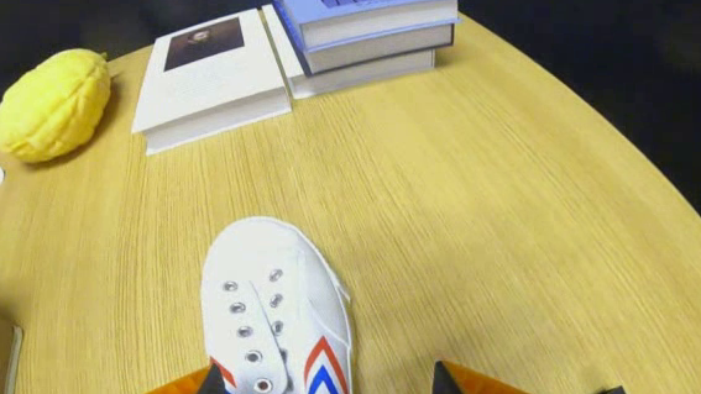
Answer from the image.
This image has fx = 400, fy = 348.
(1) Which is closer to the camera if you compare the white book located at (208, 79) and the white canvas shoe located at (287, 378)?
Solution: The white canvas shoe
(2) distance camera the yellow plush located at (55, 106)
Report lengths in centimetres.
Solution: 34.6 centimetres
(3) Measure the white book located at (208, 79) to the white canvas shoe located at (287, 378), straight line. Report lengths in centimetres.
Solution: 35.5 centimetres
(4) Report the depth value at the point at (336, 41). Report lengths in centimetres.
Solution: 34.7 centimetres
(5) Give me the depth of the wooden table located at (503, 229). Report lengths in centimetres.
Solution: 27.6 centimetres
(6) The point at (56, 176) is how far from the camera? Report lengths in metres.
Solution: 0.386 metres
